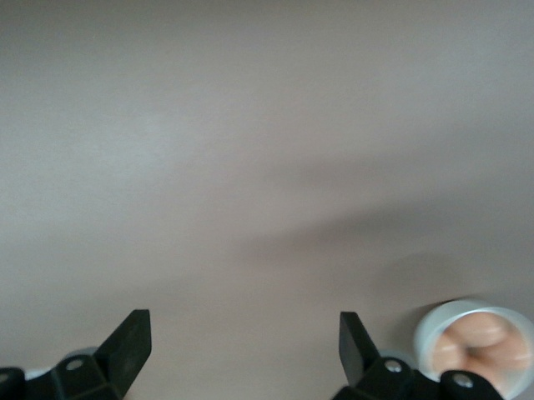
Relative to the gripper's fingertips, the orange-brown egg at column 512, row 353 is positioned 10.7 inches to the right, 4.8 inches down and 6.3 inches forward.
